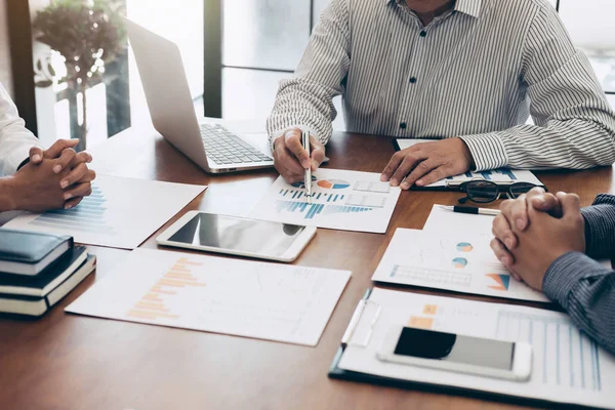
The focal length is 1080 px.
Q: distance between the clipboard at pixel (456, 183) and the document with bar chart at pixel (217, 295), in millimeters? 546 millimeters
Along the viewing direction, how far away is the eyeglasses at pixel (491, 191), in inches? 67.4 inches
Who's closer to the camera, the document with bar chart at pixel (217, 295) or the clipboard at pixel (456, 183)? the document with bar chart
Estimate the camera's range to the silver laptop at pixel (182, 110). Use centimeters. 181.3 centimeters
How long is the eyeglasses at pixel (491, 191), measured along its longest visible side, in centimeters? 12.4 centimeters
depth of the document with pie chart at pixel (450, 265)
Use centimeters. 145.9 centimeters
